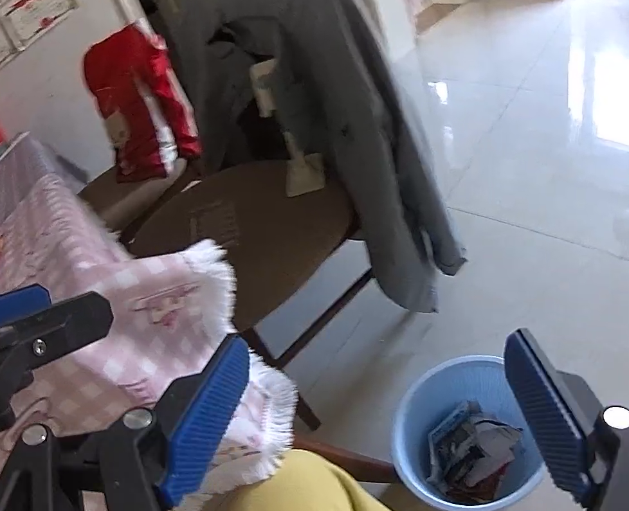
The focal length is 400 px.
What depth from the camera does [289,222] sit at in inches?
26.40

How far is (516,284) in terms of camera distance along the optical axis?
88.1 cm

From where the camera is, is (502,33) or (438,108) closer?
(438,108)

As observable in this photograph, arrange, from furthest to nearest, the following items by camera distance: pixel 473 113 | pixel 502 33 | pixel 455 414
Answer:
pixel 502 33, pixel 473 113, pixel 455 414

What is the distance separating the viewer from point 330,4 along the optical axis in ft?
1.371

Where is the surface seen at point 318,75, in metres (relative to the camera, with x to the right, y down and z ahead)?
(0.000, -0.251, 0.515)

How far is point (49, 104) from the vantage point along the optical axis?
1.174 meters

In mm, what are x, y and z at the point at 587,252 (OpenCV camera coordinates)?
(702, -1, 851)

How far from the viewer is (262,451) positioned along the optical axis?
1.078 feet

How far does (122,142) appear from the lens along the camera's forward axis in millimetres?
987

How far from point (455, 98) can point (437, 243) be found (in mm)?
1105

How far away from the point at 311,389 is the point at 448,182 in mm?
768

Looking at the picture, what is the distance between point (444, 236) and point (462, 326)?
282 mm

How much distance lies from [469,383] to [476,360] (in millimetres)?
76

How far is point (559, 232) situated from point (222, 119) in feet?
2.978

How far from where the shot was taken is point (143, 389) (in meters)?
0.242

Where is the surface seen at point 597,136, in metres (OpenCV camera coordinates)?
(0.993, -0.421, 1.095)

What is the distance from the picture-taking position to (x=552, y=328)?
771 mm

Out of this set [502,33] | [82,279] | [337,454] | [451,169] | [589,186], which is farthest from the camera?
[502,33]

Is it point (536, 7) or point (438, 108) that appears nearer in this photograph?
point (438, 108)

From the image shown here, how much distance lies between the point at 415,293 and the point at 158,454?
28.41 inches

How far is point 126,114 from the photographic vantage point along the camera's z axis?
927mm

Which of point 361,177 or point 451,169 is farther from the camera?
point 451,169
